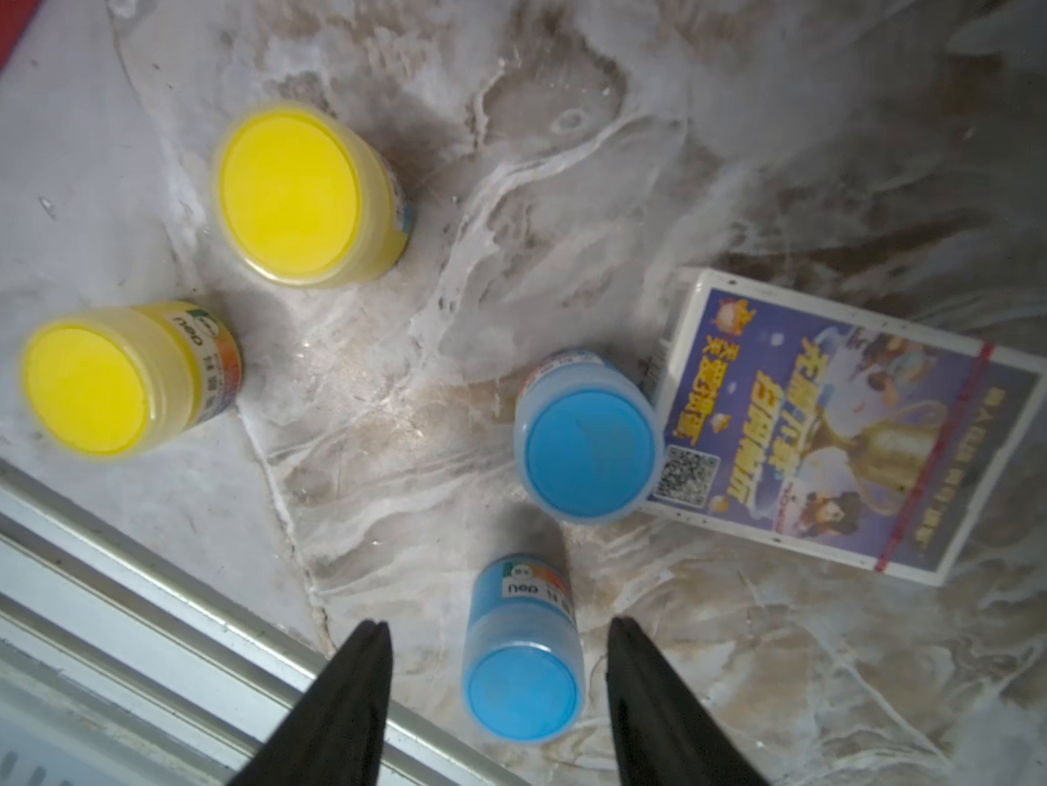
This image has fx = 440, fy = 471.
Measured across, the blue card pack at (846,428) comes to 6.0 centimetres.
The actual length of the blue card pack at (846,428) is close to 9.0 centimetres.
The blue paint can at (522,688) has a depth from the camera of 11.6 centimetres.
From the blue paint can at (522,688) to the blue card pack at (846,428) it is 10.3 centimetres.
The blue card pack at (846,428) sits 11.0 centimetres from the camera.
